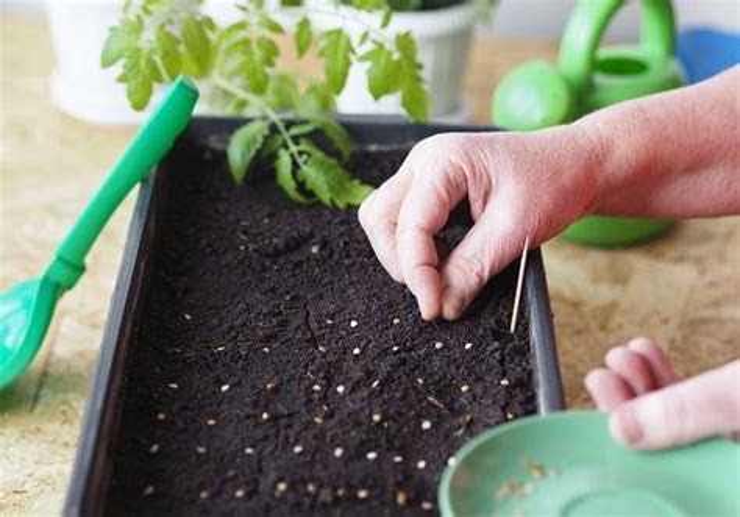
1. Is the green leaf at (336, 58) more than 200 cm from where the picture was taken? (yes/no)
no
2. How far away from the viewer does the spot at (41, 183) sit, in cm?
119 cm
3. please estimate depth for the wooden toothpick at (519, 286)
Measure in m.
0.90 m
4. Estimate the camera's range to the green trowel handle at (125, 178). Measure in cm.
99 cm
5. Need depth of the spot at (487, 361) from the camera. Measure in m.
0.89 m
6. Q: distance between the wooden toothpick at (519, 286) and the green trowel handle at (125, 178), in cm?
23 cm
